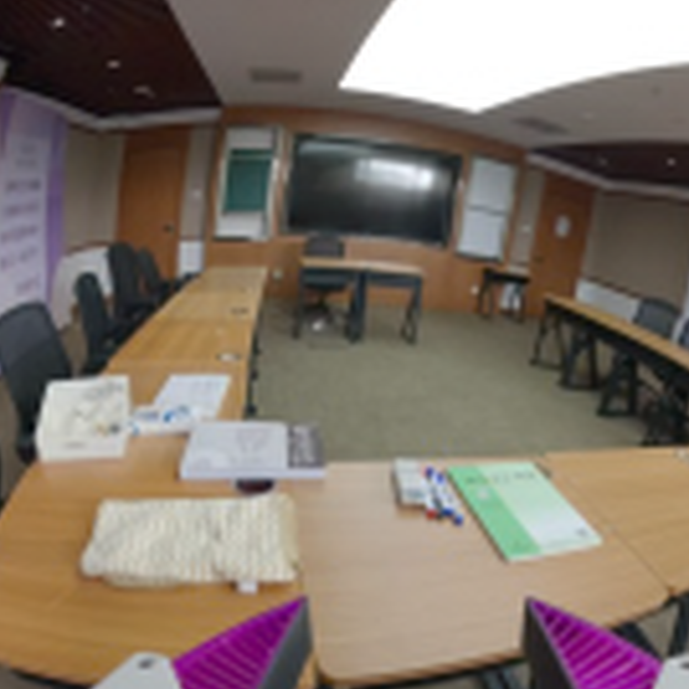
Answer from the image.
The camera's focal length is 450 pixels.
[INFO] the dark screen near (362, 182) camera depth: 580.5 cm
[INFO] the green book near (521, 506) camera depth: 75.4 cm
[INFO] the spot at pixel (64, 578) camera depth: 49.9 cm
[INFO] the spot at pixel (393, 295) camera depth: 623.7 cm
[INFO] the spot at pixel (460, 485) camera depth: 80.7 cm
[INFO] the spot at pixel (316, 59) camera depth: 338.4 cm
